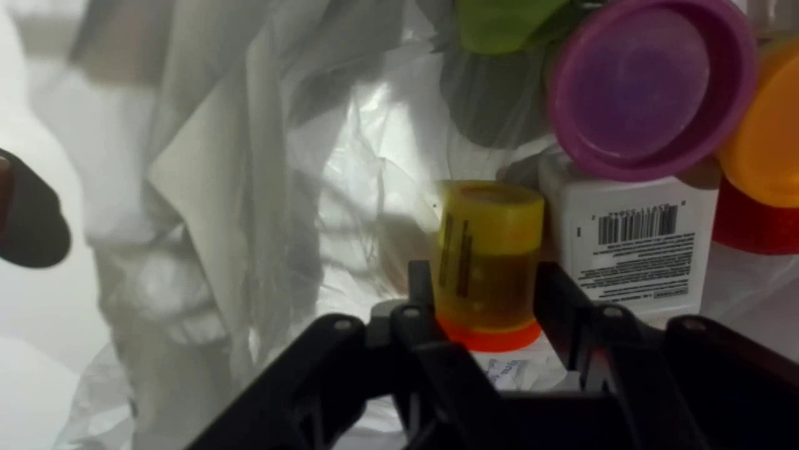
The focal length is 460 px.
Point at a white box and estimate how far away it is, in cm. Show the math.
Location: (630, 259)
Endpoints: (552, 224), (707, 260)
Span in pixels = √((707 − 552)² + (260 − 224)²) = 159 px
Real span ≈ 6.1 cm
Distance from the camera = focal length × real span ÷ span in pixels = 460 × 6.1 ÷ 159 = 17.6 cm
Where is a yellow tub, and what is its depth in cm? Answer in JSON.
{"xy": [490, 256], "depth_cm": 14.9}
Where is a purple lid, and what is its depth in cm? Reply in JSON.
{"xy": [649, 88], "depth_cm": 12.4}
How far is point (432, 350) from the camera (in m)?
0.101
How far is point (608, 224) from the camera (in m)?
0.163
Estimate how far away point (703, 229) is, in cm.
16.4
